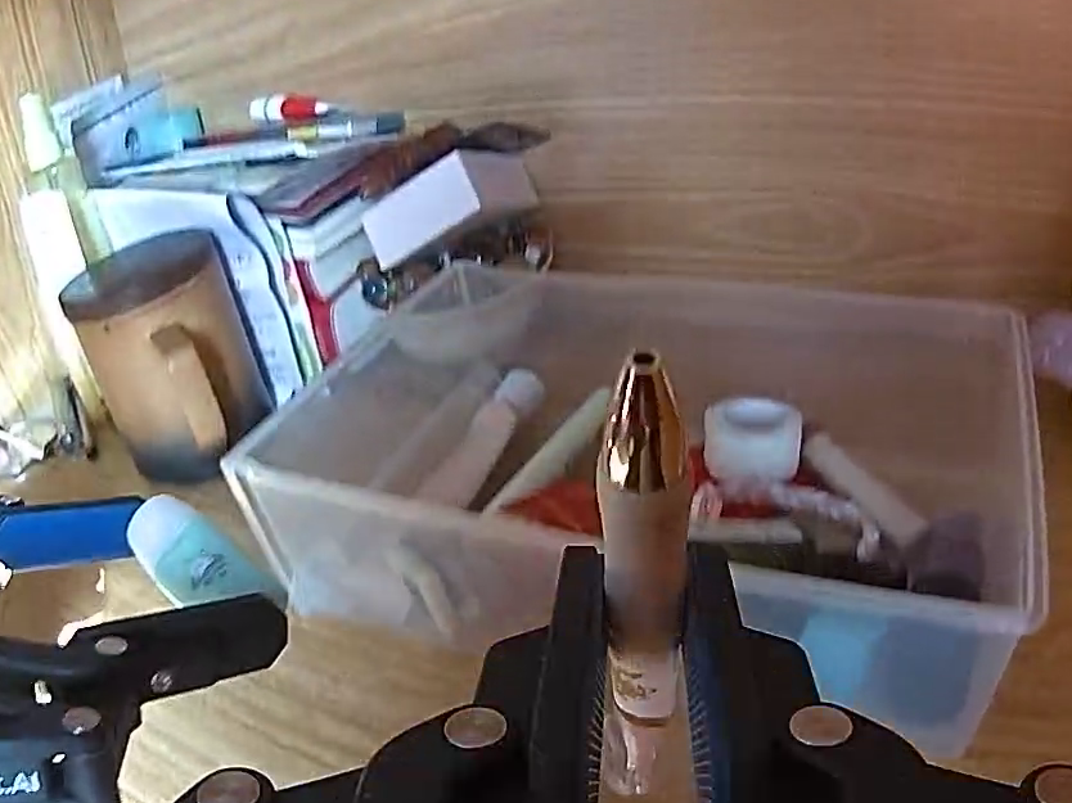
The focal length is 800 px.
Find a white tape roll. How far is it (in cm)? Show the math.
Position in the image: (751, 433)
Endpoints: (753, 397), (753, 485)
Span in pixels = 485 − 397 = 88 px
Actual span ≈ 3.7 cm
Distance = focal length × actual span ÷ span in pixels = 800 × 3.7 ÷ 88 = 33.6 cm
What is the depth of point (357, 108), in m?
0.468
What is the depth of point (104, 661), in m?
0.121
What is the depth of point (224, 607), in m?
0.156
